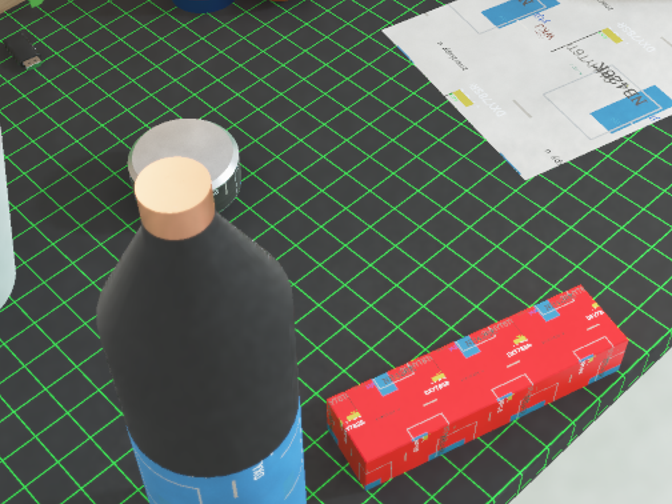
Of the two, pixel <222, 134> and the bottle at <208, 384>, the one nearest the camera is the bottle at <208, 384>.
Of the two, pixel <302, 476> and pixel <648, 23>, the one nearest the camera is pixel <302, 476>.
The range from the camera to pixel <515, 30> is 96.1 cm.
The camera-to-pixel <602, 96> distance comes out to 90.6 cm.
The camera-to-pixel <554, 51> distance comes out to 94.3 cm.
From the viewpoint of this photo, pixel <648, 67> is 92.8 cm away.
